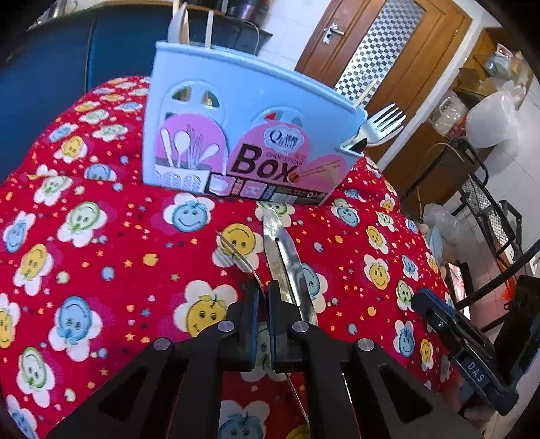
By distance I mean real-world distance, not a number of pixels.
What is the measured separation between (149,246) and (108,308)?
5.0cm

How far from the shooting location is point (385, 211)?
290 mm

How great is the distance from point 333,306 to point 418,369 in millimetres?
125

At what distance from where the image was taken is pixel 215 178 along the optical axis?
0.507 ft

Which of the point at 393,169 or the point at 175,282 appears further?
the point at 393,169

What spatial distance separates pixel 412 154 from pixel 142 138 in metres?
1.40

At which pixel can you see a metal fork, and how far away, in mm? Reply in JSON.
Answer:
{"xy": [242, 257], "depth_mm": 141}

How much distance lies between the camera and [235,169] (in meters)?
0.15

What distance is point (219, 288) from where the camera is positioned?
0.12 m

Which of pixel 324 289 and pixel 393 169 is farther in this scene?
pixel 393 169

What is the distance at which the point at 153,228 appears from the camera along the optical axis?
12.8 cm

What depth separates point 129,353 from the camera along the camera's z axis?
8.0 cm

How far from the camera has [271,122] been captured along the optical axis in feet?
0.41

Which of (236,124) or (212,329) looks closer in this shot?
(212,329)

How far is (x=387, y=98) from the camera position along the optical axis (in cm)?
101.8

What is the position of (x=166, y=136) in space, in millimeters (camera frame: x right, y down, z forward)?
(-66, -63, 118)

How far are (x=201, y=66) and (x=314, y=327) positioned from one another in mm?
145

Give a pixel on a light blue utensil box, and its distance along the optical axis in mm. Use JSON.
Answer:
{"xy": [242, 135], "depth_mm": 128}

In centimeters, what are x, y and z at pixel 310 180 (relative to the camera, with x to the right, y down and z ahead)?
(4.0, -4.6, 18.1)

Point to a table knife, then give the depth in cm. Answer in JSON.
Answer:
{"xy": [287, 260], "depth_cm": 14.7}

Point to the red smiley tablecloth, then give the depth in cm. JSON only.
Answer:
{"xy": [101, 257], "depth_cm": 10.2}
